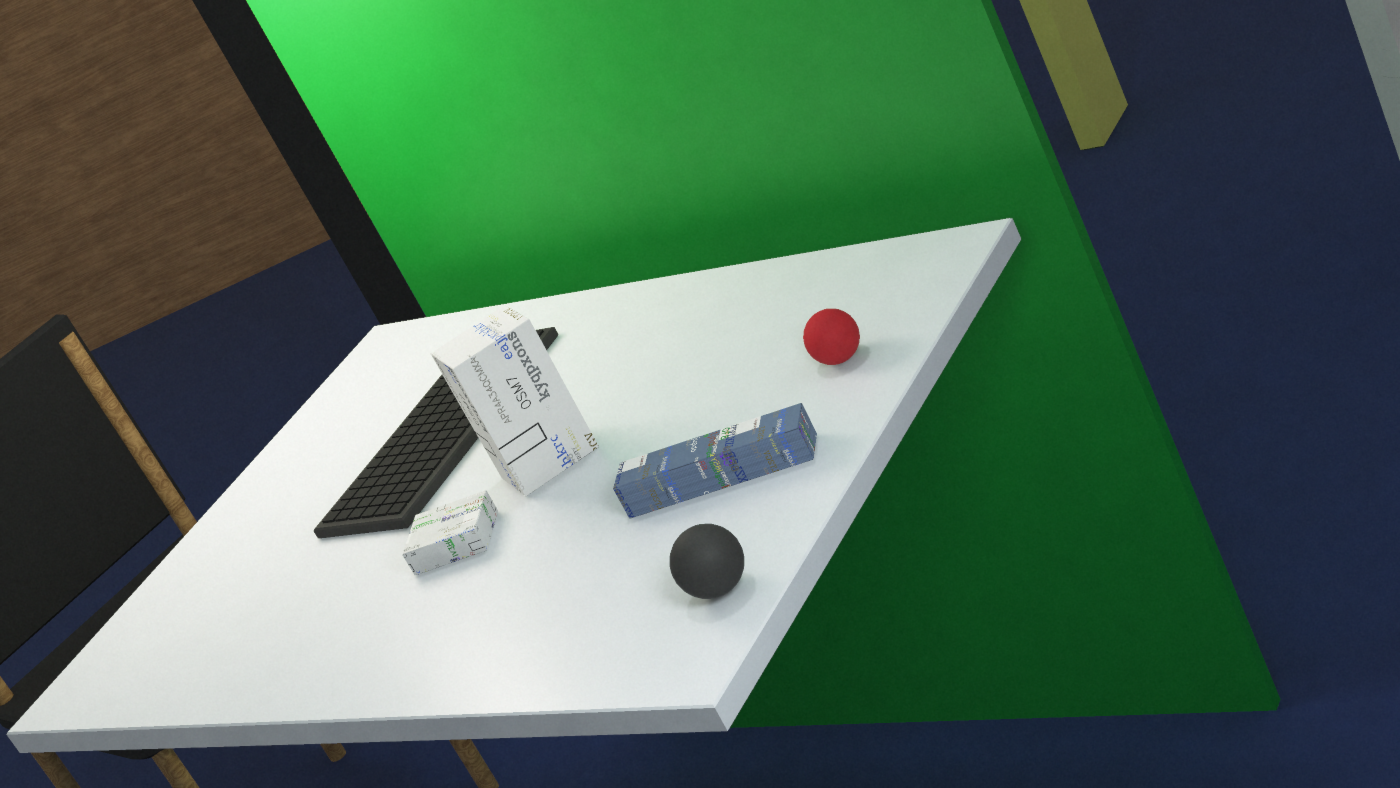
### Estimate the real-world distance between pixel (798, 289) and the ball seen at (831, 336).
0.23 m

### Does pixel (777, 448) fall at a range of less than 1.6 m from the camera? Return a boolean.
false

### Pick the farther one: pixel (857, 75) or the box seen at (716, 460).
It's pixel (857, 75).

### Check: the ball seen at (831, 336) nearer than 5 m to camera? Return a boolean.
true

